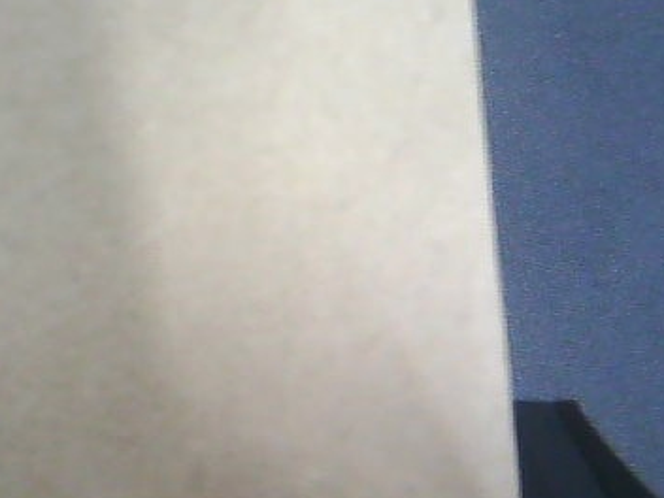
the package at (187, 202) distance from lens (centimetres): 7.6
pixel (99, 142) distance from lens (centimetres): 7.5
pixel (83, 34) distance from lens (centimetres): 7.3
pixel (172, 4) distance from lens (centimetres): 7.4
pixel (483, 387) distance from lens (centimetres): 8.3
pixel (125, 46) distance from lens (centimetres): 7.4
